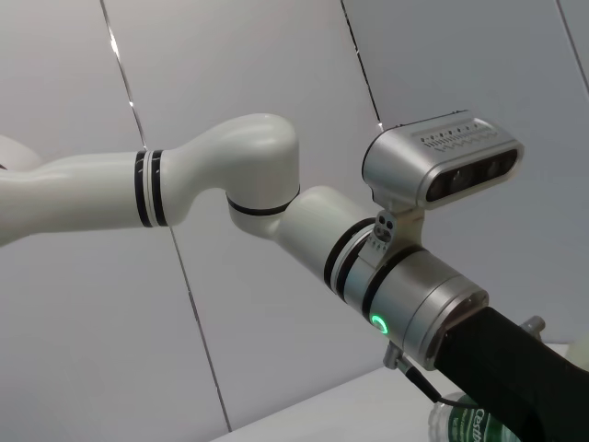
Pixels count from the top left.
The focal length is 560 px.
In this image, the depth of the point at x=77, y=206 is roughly 41.9 centimetres.
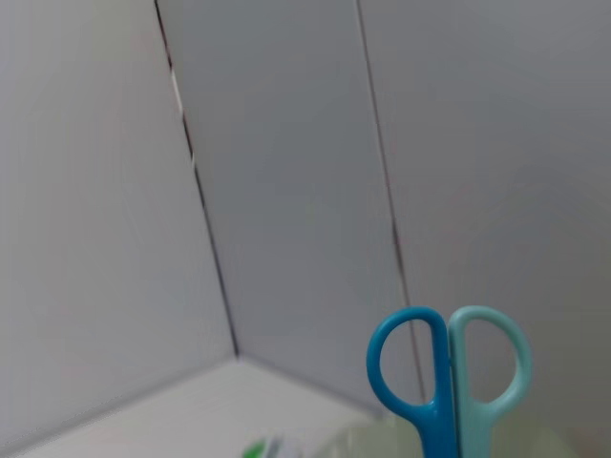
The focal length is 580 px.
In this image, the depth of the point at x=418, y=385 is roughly 57.6 centimetres.
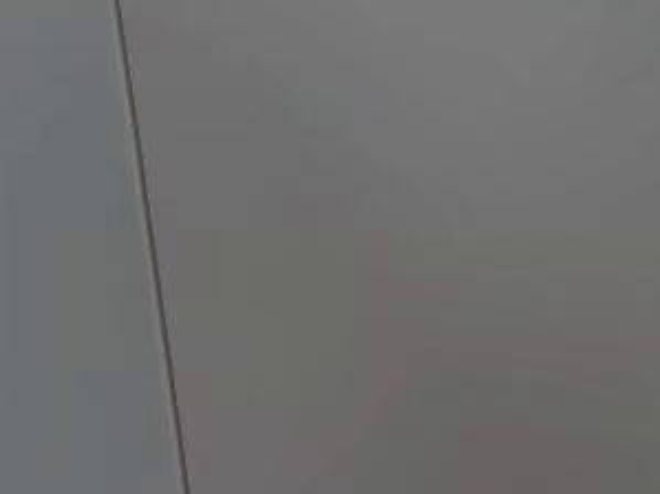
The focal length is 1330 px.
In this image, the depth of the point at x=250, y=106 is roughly 49.5 centimetres.
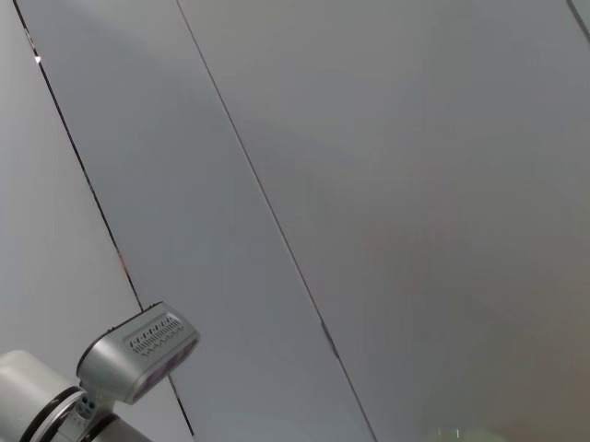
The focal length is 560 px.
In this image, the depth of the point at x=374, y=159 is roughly 57.8 centimetres.
